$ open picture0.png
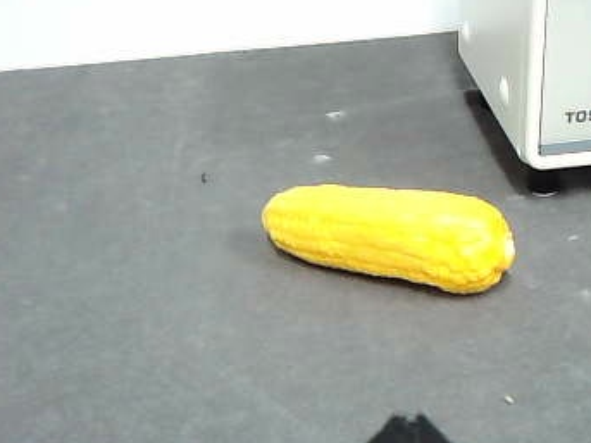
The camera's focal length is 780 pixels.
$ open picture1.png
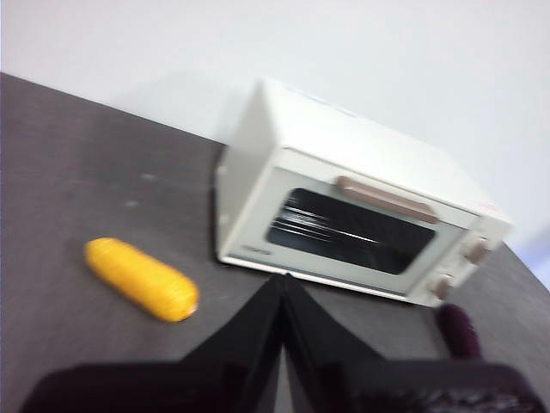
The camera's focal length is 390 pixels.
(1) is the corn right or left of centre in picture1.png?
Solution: Left.
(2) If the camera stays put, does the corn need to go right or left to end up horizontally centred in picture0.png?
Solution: Left.
